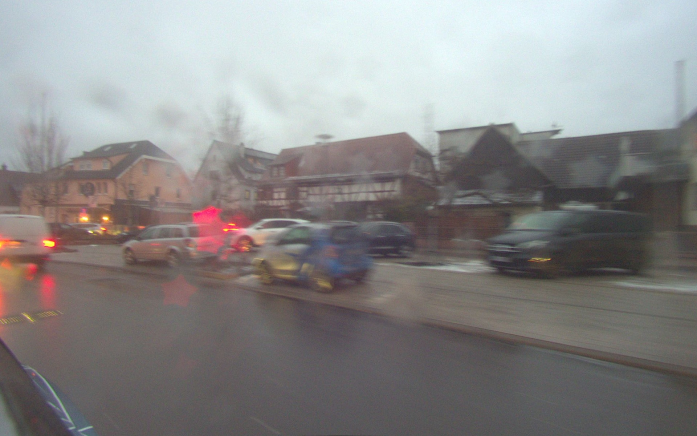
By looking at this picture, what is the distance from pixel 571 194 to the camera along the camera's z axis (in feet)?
105

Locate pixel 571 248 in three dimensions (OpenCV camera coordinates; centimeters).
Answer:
(591, 81, 939)

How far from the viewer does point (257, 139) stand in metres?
11.7

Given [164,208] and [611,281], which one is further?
[164,208]

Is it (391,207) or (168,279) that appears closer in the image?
(168,279)

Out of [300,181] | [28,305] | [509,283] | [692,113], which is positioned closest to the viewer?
[509,283]

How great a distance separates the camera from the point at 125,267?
12507 millimetres

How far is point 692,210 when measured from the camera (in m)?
19.6

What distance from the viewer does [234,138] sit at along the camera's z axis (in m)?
11.3

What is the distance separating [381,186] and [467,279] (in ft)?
80.2

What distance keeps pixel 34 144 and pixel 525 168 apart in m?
30.4

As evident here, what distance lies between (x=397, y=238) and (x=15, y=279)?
1239 cm

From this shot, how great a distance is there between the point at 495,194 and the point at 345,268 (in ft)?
71.6

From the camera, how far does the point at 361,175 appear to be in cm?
3405

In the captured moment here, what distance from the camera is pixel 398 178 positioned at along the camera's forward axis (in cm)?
3220

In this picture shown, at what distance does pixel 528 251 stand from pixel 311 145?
36294 mm

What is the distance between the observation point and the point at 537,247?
30.2 ft

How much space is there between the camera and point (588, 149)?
33648mm

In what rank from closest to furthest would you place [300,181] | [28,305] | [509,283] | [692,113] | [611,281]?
[611,281], [509,283], [28,305], [692,113], [300,181]

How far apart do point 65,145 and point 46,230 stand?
1006cm

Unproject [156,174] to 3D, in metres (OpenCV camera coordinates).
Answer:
(-23.75, -5.27, 46.03)

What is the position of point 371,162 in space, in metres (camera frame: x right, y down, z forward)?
(2.75, -5.18, 35.47)

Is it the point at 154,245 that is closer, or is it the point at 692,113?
the point at 154,245
